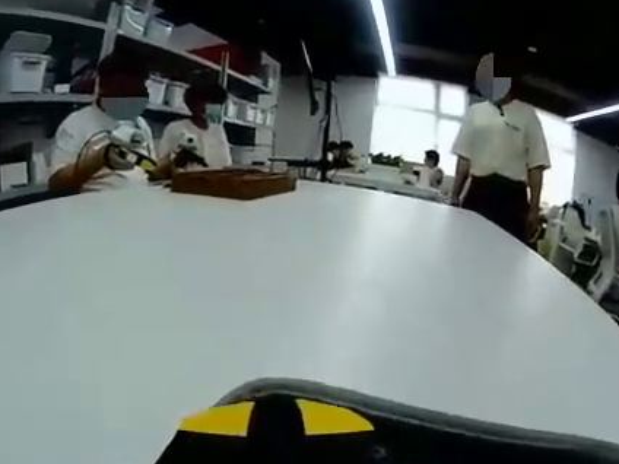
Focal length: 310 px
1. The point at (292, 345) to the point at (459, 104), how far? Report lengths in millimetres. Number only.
5687
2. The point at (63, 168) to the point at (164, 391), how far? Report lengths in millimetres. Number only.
1053
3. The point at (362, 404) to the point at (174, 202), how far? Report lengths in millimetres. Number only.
612
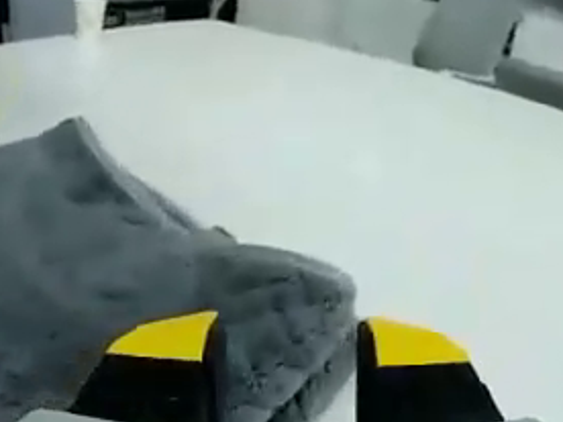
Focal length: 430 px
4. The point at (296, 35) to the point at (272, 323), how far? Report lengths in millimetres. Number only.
2697
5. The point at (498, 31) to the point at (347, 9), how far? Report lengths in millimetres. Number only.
1353
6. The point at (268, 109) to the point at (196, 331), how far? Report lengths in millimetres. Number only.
475
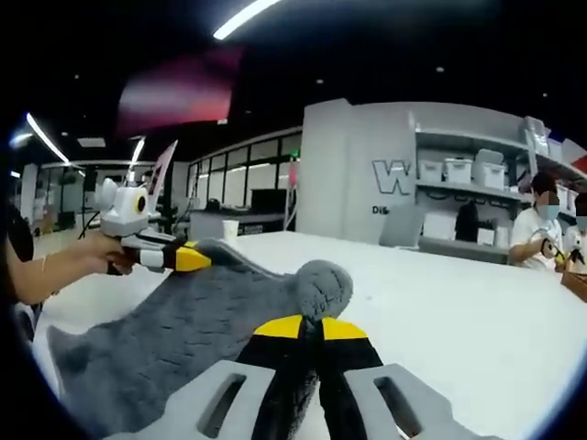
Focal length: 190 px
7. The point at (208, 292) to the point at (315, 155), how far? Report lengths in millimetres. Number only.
2811
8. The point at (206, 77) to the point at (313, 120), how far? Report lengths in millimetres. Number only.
2567
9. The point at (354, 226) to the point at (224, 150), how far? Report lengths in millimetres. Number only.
4325
